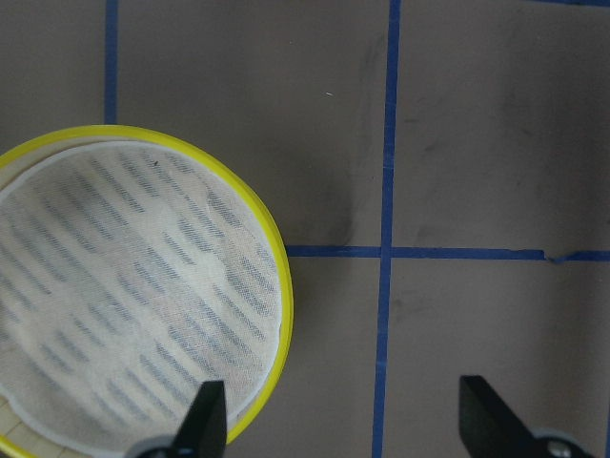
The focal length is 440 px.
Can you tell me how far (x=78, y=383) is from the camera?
1.003 feet

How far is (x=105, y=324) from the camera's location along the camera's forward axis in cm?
30.6

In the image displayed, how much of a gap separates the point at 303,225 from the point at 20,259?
0.216 meters

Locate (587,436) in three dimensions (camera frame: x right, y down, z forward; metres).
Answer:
(0.277, 0.205, 0.434)

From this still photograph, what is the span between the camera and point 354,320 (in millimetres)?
407

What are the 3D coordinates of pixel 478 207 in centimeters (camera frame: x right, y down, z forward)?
(15.9, -2.0, 41.1)

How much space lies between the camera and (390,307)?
1.343ft

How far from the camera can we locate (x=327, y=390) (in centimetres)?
40.9

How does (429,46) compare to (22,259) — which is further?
(429,46)

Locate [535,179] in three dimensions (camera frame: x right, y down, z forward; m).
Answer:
(0.213, -0.046, 0.414)

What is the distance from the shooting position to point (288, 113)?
0.391m

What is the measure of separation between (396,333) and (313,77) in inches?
9.58

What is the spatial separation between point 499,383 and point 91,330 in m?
0.362

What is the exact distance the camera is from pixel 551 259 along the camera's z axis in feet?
1.378

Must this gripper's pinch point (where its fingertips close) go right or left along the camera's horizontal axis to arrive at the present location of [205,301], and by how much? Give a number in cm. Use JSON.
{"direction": "left", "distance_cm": 8.3}

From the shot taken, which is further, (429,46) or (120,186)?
(429,46)

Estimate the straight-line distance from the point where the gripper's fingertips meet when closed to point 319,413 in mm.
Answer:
274

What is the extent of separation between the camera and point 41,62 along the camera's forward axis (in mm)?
371

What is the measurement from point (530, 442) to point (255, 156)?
1.053 ft

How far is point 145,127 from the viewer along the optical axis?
382 mm

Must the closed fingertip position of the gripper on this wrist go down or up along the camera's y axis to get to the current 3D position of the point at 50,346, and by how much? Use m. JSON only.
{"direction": "down", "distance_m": 0.023}

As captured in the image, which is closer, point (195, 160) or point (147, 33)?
point (195, 160)

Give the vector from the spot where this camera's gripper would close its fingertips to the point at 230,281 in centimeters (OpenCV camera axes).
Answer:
(-6.5, -2.1, 14.9)

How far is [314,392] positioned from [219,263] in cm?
17.5

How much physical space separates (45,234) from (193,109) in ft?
0.519

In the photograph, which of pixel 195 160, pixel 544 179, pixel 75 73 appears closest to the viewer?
pixel 195 160

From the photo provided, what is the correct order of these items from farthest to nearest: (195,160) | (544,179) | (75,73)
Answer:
(544,179)
(75,73)
(195,160)
